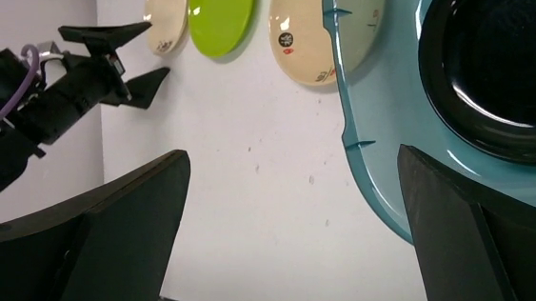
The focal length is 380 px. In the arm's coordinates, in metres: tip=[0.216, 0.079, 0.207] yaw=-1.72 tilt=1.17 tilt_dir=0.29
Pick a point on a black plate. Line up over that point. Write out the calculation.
Black plate: pixel (519, 37)
Going straight down, the gripper lands at: (475, 150)
Gap right in the image ≈ 0.042 m
Gap up in the image ≈ 0.071 m
Image right, in the arm's axes = (cos(yaw), sin(yaw)) = (cos(-1.72), sin(-1.72)) = (-0.149, -0.989)
Image up, in the arm's axes = (-sin(yaw), cos(yaw)) = (0.989, -0.149)
Move = gap right * image right + gap up * image up = 0.042 * (-0.149, -0.989) + 0.071 * (0.989, -0.149) = (0.064, -0.052) m
Target = tip + move = (0.216, 0.079) + (0.064, -0.052) = (0.280, 0.027) m
Length of the move = sqrt(0.064^2 + (-0.052)^2) = 0.082 m
Already lined up (within 0.02 m)? 0.082 >= 0.02, so no
